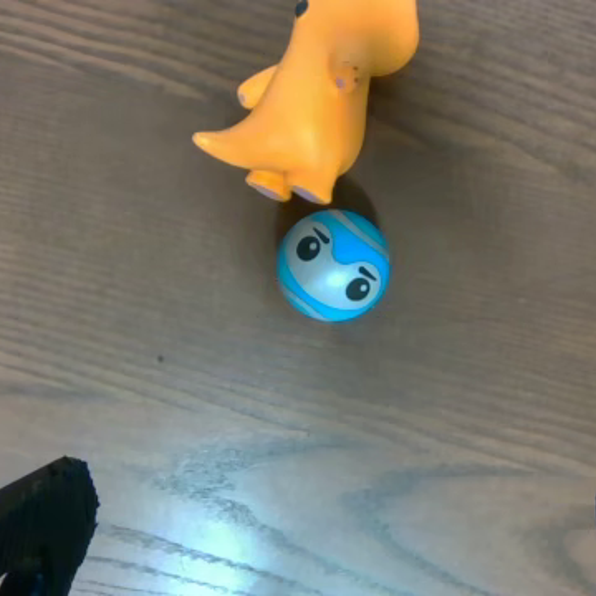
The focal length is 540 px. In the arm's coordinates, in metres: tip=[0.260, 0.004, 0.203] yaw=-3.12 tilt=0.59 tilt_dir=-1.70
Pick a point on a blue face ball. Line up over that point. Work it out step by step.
Blue face ball: pixel (333, 267)
Going straight down, the gripper lands at: (299, 403)
Error right in the picture ≈ 0.013 m
Error up in the picture ≈ 0.068 m
Picture right, in the arm's axes = (cos(yaw), sin(yaw)) = (cos(-3.12), sin(-3.12)) = (-1.000, -0.022)
Picture up, in the arm's axes = (-sin(yaw), cos(yaw)) = (0.022, -1.000)
Move = error right × picture right + error up × picture up = 0.013 × (-1.000, -0.022) + 0.068 × (0.022, -1.000) = (-0.012, -0.068) m
Target = tip + move = (0.260, 0.004) + (-0.012, -0.068) = (0.248, -0.064) m
Length of the move = √((-0.012)² + (-0.068)²) = 0.069 m
Lined up already (within 0.02 m)? 0.069 ≥ 0.02, so no
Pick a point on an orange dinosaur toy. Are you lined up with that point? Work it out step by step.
Orange dinosaur toy: pixel (293, 141)
Going straight down, the gripper lands at: (299, 403)
Error right in the picture ≈ -0.006 m
Error up in the picture ≈ 0.130 m
Picture right, in the arm's axes = (cos(yaw), sin(yaw)) = (cos(-3.12), sin(-3.12)) = (-1.000, -0.022)
Picture up, in the arm's axes = (-sin(yaw), cos(yaw)) = (0.022, -1.000)
Move = error right × picture right + error up × picture up = -0.006 × (-1.000, -0.022) + 0.130 × (0.022, -1.000) = (0.009, -0.130) m
Target = tip + move = (0.260, 0.004) + (0.009, -0.130) = (0.269, -0.126) m
Length of the move = √(0.009² + (-0.130)²) = 0.130 m
Lined up (within 0.02 m)? 0.130 ≥ 0.02, so no
